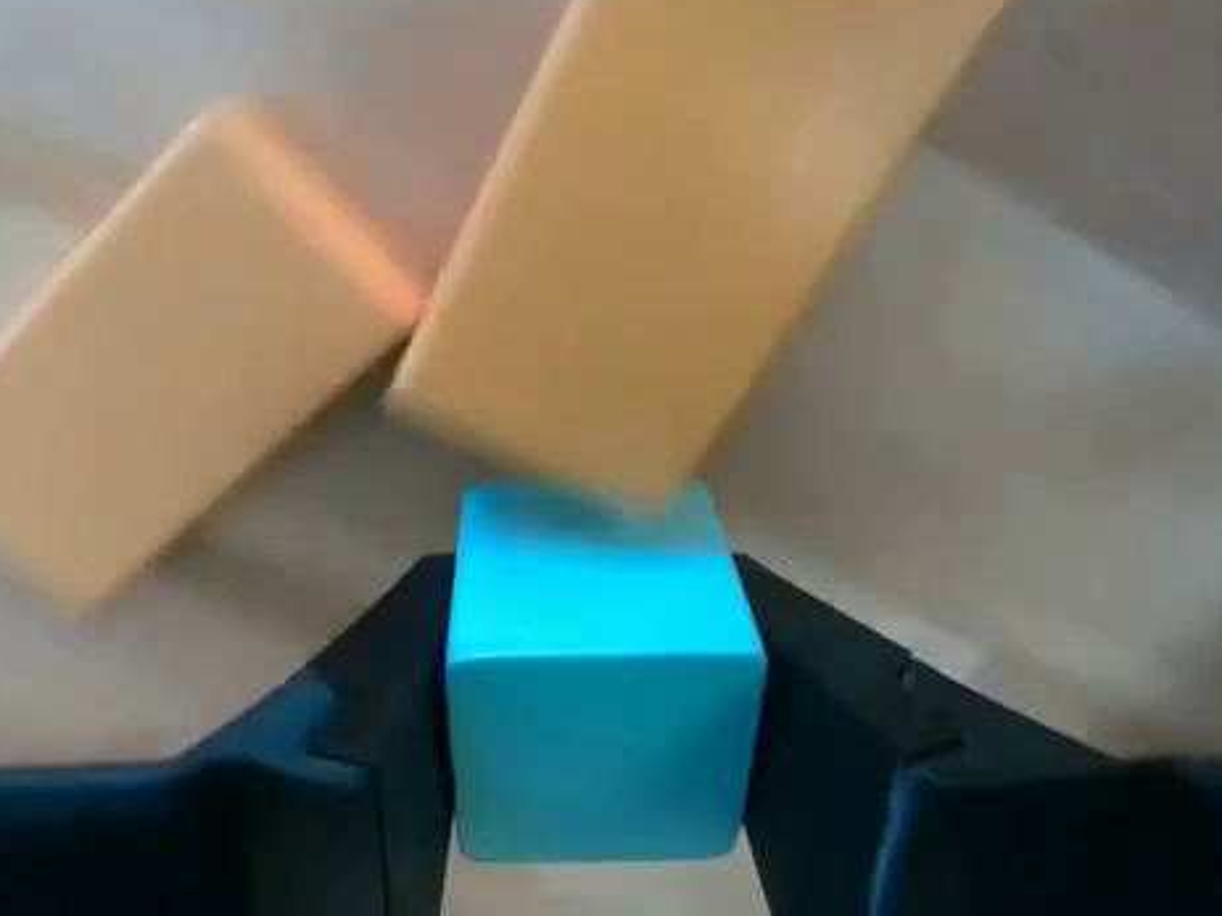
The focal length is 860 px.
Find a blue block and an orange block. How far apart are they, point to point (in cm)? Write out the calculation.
Blue block: at (605, 655), depth ≈ 7.6 cm
Orange block: at (228, 299), depth ≈ 9.6 cm
Offset across the image ≈ 5.3 cm
Depth offset = 9.6 - 7.6 = 2.0 cm
Distance = √(offset across the image² + depth offset²) = √(5.3² + 2.0²) = 5.7 cm
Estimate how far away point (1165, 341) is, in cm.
11.0
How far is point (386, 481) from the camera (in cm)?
12.3
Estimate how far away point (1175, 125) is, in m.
0.097
